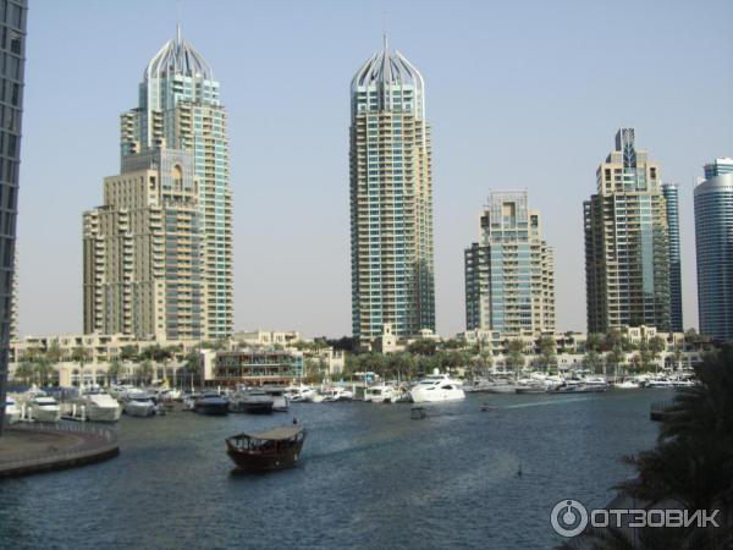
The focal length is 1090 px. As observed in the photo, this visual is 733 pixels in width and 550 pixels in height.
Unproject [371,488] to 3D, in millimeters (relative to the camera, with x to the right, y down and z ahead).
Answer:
(391, 15147, 77438)

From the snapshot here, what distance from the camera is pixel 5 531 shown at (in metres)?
60.1

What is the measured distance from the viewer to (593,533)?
101 feet

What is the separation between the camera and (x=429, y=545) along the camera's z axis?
57.0 m

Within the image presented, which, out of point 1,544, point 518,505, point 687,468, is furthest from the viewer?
point 518,505

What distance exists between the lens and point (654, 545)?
1112 inches

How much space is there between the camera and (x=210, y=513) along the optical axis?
219 feet

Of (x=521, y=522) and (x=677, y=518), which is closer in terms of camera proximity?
(x=677, y=518)

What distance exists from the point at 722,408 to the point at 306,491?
32812 mm

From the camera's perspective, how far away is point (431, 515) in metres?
65.6

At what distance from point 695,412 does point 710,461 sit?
18388 millimetres

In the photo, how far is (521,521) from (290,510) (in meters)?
14.8

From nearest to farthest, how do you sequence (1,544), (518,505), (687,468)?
1. (687,468)
2. (1,544)
3. (518,505)

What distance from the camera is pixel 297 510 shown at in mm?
68125

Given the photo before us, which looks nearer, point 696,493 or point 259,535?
point 696,493

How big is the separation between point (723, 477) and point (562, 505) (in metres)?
30.7

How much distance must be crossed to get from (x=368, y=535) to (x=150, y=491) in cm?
2108

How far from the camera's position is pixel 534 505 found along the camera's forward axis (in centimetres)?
6775

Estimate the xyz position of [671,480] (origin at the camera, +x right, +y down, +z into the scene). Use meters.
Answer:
(10.10, 6.82, 36.12)

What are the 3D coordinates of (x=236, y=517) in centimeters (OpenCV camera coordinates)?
(-781, 1456, 6544)

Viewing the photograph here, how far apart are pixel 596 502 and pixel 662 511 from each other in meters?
29.0

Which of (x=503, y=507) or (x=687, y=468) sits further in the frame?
(x=503, y=507)

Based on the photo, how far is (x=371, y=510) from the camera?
6794cm
